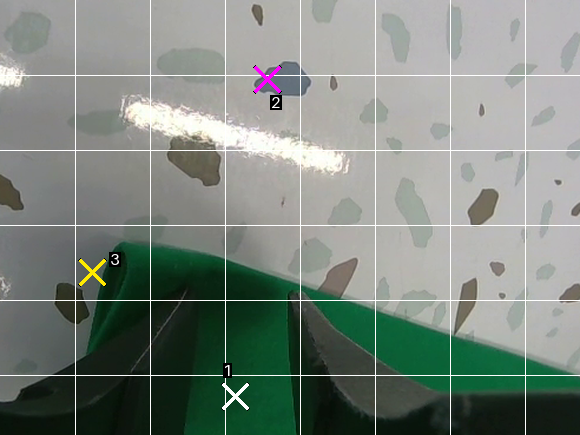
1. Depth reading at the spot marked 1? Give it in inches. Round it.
~7 inches.
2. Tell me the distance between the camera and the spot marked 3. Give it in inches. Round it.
~5 inches.
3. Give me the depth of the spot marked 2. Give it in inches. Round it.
~6 inches.
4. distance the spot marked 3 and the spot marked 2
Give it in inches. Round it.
~3 inches.
